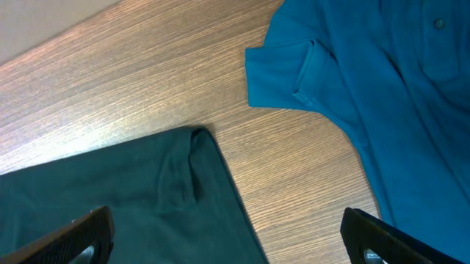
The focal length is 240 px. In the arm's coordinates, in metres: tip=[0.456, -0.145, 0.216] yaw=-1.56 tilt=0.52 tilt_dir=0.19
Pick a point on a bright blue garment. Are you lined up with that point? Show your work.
Bright blue garment: at (361, 61)
Going straight down, the gripper lands at: (250, 172)
Offset right in the image ≈ 0.142 m
Offset up in the image ≈ 0.141 m
Image right, in the arm's axes = (cos(yaw), sin(yaw)) = (cos(-1.56), sin(-1.56)) = (0.011, -1.000)
Image up, in the arm's axes = (-sin(yaw), cos(yaw)) = (1.000, 0.011)
Move = offset right * image right + offset up * image up = 0.142 * (0.011, -1.000) + 0.141 * (1.000, 0.011) = (0.143, -0.140) m
Goal = tip + move = (0.456, -0.145) + (0.143, -0.140) = (0.599, -0.285) m
Length of the move = sqrt(0.143^2 + (-0.140)^2) = 0.200 m
Lined up (within 0.02 m)? 0.200 >= 0.02, so no
